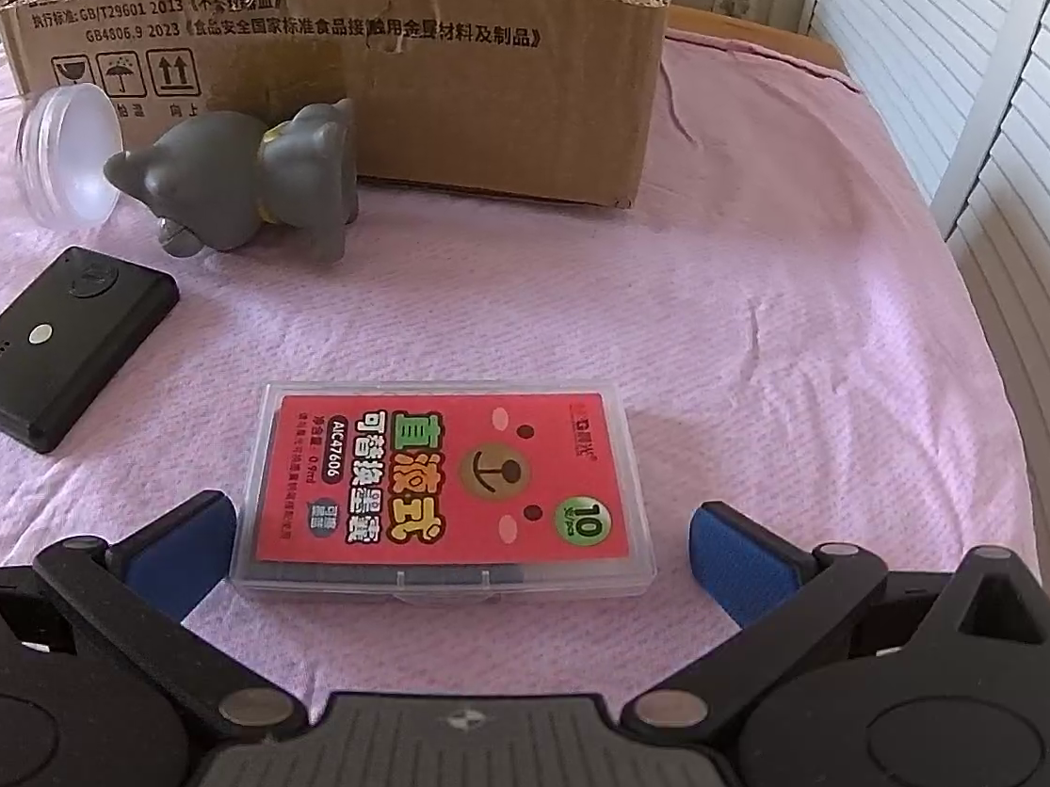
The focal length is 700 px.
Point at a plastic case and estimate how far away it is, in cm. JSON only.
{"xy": [418, 492], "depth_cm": 14.6}
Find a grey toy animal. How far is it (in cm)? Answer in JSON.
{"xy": [224, 173], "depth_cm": 19.0}
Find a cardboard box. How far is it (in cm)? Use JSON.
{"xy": [523, 88], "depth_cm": 20.3}
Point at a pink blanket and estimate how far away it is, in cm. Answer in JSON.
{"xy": [779, 318], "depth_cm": 20.1}
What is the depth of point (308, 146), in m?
0.189
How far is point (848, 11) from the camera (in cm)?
88.5
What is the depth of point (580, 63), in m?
0.193
